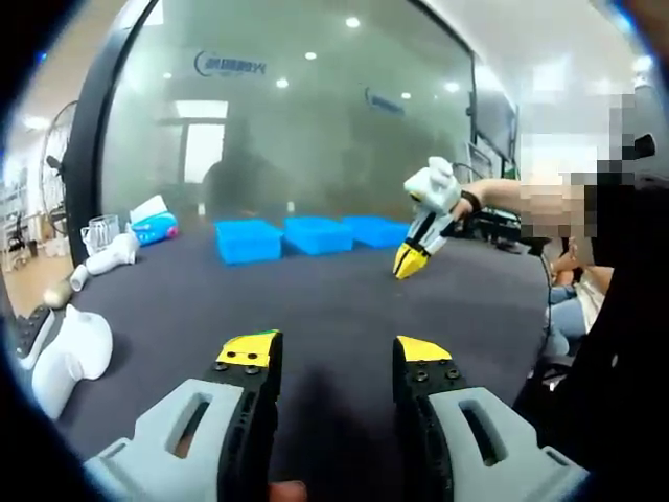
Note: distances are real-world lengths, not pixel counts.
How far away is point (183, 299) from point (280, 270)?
0.172 metres

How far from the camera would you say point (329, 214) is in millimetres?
797

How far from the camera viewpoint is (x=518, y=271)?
42.1 cm

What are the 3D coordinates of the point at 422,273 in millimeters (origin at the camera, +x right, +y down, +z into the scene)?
(151, 53, 390)

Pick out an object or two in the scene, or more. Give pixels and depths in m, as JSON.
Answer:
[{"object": "bare forearm", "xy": [511, 195], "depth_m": 0.286}]

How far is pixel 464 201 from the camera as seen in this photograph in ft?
1.053

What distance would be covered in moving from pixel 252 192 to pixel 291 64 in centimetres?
46.5

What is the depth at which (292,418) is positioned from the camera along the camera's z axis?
0.358ft

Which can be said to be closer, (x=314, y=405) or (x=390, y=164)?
(x=314, y=405)

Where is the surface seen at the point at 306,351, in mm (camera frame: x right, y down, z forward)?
(-31, 95, 180)

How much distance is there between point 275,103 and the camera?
1.878 ft

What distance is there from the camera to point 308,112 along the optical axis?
2.107ft

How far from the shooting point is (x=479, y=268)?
438 millimetres

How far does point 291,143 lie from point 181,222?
1.370 ft

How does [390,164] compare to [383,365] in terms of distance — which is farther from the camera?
[390,164]

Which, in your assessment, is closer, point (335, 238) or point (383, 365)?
point (383, 365)

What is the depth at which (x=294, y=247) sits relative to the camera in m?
0.493

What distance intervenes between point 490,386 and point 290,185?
703 millimetres
